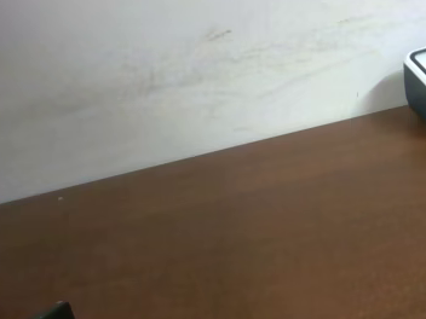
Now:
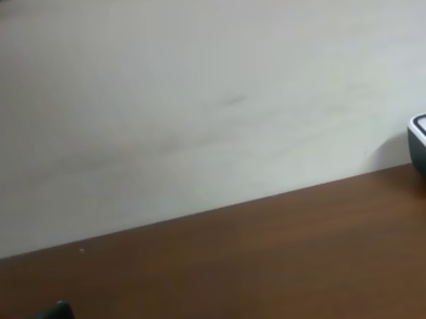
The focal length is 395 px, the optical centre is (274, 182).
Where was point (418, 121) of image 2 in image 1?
[415, 56]
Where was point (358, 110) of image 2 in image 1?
[351, 46]
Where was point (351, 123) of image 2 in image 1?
[343, 61]
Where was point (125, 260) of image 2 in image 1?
[105, 206]
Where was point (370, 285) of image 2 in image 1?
[362, 224]
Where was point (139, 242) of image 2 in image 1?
[121, 189]
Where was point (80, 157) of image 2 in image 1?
[54, 99]
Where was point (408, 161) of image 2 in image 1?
[404, 102]
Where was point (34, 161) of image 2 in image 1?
[4, 104]
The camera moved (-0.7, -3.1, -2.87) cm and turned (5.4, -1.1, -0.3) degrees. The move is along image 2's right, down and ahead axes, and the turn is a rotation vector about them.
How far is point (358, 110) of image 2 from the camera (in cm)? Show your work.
Same point in image 1: (351, 46)
Lens distortion: small
Corrected for the turn = (351, 46) rotated by (-5.4, 1.1, 0.3) degrees = (357, 86)
Shift in y = 86 - 110 = -24 px
Pixels from centre = 86 - 182 = -96 px
Depth = (focal length × move down - pixels from centre × move ahead) / shift = (395 × (-3.1) - (-96) × (-2.87)) / (-24) = (-1224.5 - 275.52) / (-24) = -1500.02 / (-24) = 62.5 cm
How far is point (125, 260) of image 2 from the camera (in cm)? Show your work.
Same point in image 1: (105, 206)
Lens distortion: small
Corrected for the turn = (105, 206) rotated by (-5.4, 1.1, 0.3) degrees = (112, 242)
Shift in y = 242 - 260 = -18 px
Pixels from centre = 242 - 182 = 60 px
Depth = (focal length × move down - pixels from centre × move ahead) / shift = (395 × (-3.1) - 60 × (-2.87)) / (-18) = (-1224.5 - (-172.2)) / (-18) = -1052.3 / (-18) = 58.5 cm
